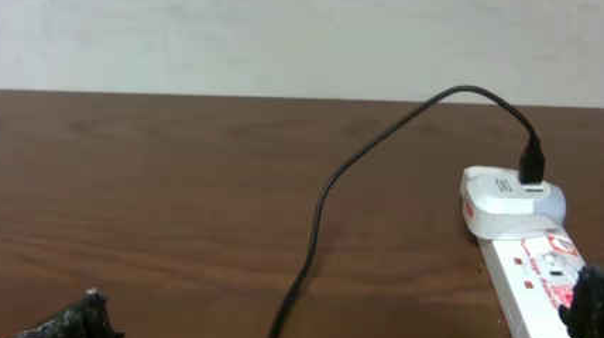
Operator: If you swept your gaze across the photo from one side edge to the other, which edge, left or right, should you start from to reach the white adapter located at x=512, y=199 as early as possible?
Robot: Right
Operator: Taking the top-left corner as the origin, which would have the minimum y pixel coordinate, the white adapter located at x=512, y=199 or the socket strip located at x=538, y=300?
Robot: The white adapter
